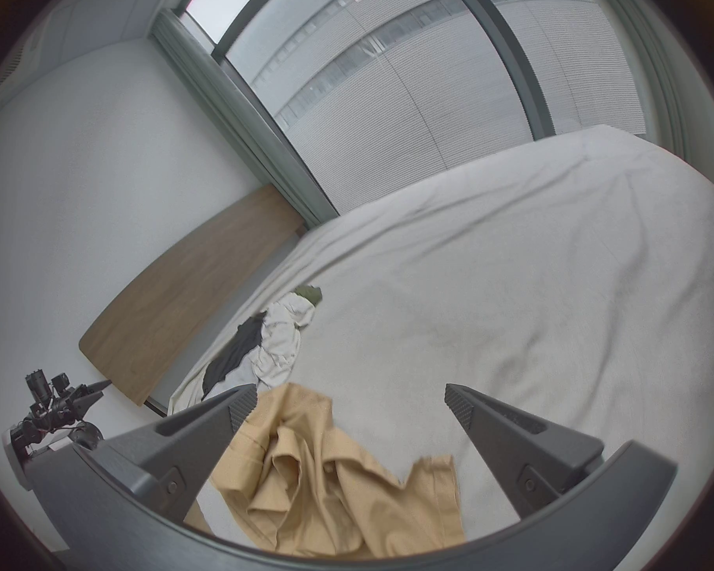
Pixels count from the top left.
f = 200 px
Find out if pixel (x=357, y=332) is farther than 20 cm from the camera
yes
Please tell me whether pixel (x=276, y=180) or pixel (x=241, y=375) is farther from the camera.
Pixel (x=276, y=180) lies farther out.
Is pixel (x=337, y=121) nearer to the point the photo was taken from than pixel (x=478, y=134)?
no
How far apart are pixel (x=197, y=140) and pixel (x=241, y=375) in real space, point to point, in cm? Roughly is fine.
Around 151 cm, point to point.
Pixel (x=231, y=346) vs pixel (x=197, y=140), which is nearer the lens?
Closer: pixel (x=231, y=346)
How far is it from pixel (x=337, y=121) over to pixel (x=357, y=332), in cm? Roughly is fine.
~126 cm
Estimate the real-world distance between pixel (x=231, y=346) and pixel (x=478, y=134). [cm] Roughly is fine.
It's about 148 cm.
